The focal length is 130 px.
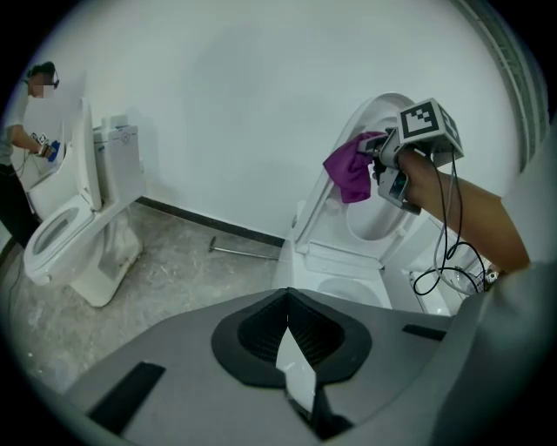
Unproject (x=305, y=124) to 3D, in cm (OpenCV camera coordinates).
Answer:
(10.8, -47.0, 54.2)

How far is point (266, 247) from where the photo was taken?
977 mm

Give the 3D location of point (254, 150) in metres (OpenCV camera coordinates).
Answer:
(-0.149, -0.376, 0.629)

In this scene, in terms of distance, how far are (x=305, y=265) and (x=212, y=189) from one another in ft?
2.375

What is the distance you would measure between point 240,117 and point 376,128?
597mm

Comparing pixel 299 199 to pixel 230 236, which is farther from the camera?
pixel 230 236

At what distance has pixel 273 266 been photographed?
0.866 m

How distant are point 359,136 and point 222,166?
0.691 meters

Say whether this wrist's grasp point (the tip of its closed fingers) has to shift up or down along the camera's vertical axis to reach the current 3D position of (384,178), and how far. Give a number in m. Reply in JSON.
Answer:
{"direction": "up", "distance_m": 0.126}

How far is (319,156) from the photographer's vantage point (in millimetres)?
631

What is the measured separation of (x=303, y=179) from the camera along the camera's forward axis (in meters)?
0.708

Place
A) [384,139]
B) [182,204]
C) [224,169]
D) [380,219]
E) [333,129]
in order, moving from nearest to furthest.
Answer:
[384,139], [380,219], [333,129], [224,169], [182,204]

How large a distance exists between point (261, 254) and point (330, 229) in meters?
0.636

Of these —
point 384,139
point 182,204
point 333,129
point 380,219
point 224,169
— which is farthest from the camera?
point 182,204

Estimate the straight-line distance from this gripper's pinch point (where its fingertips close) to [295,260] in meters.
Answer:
0.296

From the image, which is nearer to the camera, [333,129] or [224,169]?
[333,129]

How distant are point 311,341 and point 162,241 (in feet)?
3.473

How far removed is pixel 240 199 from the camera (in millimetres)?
804

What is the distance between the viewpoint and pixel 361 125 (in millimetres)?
267

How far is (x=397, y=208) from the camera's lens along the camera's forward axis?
0.404 m

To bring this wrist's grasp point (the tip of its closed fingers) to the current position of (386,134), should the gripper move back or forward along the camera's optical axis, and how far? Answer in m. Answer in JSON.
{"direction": "forward", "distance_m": 0.046}

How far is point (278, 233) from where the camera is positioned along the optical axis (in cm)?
94.8

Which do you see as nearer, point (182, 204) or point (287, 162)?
point (287, 162)

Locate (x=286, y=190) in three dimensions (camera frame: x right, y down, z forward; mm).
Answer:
(20, -187, 753)

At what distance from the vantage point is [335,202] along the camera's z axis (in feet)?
1.086

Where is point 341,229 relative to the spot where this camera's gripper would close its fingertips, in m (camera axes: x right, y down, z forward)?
(0.172, -0.031, 0.280)

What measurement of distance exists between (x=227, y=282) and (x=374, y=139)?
2.787 ft
